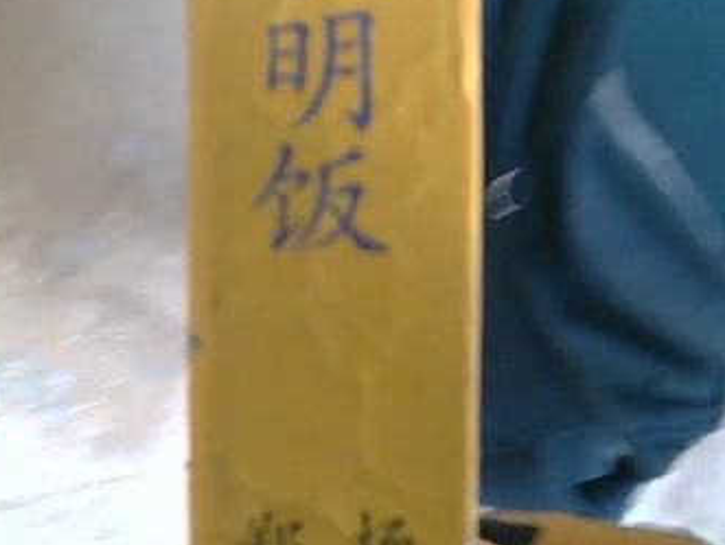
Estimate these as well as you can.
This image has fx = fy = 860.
1. Depth-wise, the spot at (629, 93) or the spot at (150, 349): which comes first?
The spot at (150, 349)
2. If I'm looking through this camera, how far away is the spot at (27, 287)? No need to be exact.
0.20 meters
3. depth of the spot at (684, 224)
No need to be exact.
0.34 meters
4. Measure the straight-line distance from the spot at (496, 296) to the spot at (150, 349). No need to be exact.
0.12 meters
5. Find the distance between the spot at (629, 93) and the spot at (27, 287). No need to be exact.
0.20 meters
6. What's the camera's distance to the spot at (384, 314)? No need to be exact.
0.05 meters
